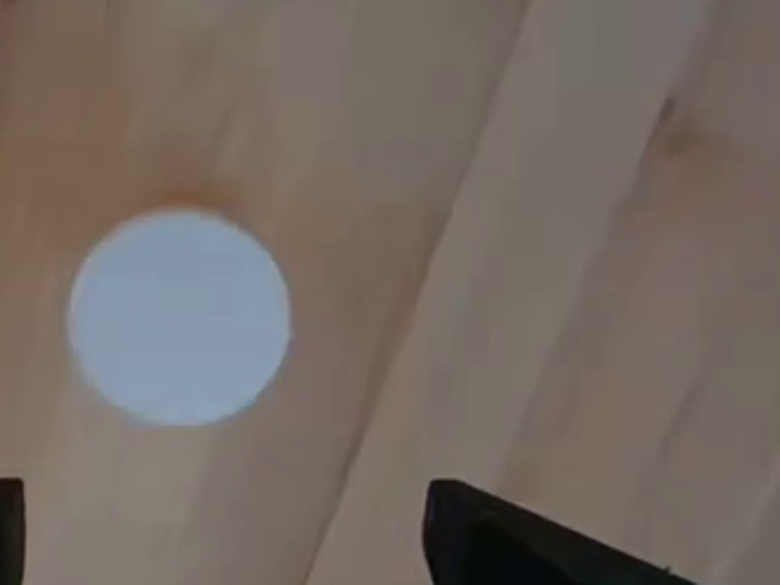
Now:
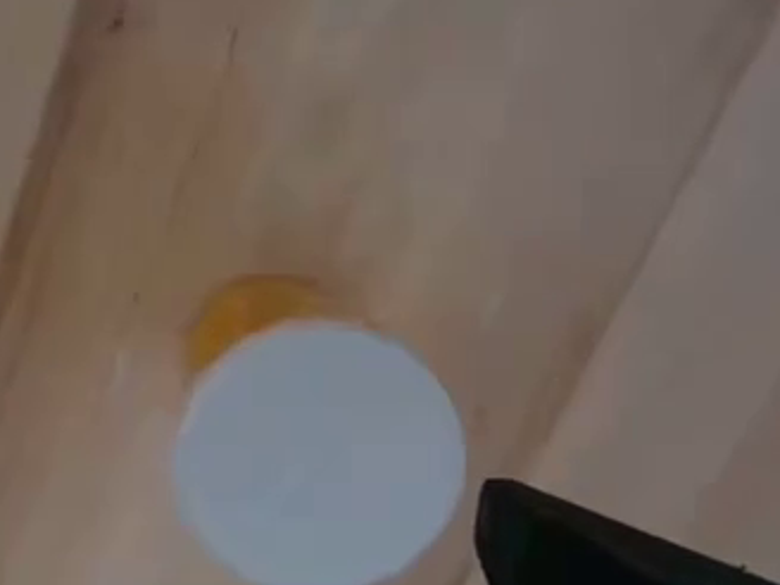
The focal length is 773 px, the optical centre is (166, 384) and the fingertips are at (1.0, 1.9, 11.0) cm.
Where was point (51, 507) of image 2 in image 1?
[4, 410]
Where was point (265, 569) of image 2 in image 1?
[161, 406]
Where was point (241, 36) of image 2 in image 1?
[114, 0]
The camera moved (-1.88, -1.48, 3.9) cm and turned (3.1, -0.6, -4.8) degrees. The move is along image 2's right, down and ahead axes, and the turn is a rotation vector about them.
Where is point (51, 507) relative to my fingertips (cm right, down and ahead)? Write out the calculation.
Match in image 1: (4, 410)
Lens distortion: small
Without the rotation = (4, 410) rotated by (-3.1, 0.6, 4.8) degrees = (9, 438)
Disparity in y = 438 − 507 = -69 px
Pixels from centre = 438 − 384 = 54 px
Depth = (focal length × move down − pixels from centre × move ahead) ÷ disparity = (773 × (-1.48) − 54 × 3.9) ÷ (-69) = (-1144.04 − 210.6) ÷ (-69) = -1354.64 ÷ (-69) = 19.6 cm
Right of the camera = (x − centre x) × depth ÷ focal length = (51 − 166) × 19.6 ÷ 773 = -2.9 cm
Down from the camera = (y − centre y) × depth ÷ focal length = (507 − 384) × 19.6 ÷ 773 = 3.1 cm
From the fingertips = (right, down, depth) − fingertips = (-2.9, 3.1, 19.6) − (1.0, 1.9, 11.0) = (-3.9, 1.2, 8.6) cm
Would closing now pinch that exact spot? no
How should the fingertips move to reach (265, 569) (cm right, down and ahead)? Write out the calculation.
Match in image 1: (161, 406)
Lens distortion: small
Without the rotation = (161, 406) rotated by (-3.1, 0.6, 4.8) degrees = (166, 448)
Disparity in y = 448 − 569 = -121 px
Pixels from centre = 448 − 384 = 64 px
Depth = (focal length × move down − pixels from centre × move ahead) ÷ disparity = (773 × (-1.48) − 64 × 3.9) ÷ (-121) = (-1144.04 − 249.6) ÷ (-121) = -1393.64 ÷ (-121) = 11.5 cm
Right of the camera = (x − centre x) × depth ÷ focal length = (265 − 166) × 11.5 ÷ 773 = 1.5 cm
Down from the camera = (y − centre y) × depth ÷ focal length = (569 − 384) × 11.5 ÷ 773 = 2.8 cm
From the fingertips = (right, down, depth) − fingertips = (1.5, 2.8, 11.5) − (1.0, 1.9, 11.0) = (0.5, 0.9, 0.5) cm
Would closing now pinch that exact spot? yes
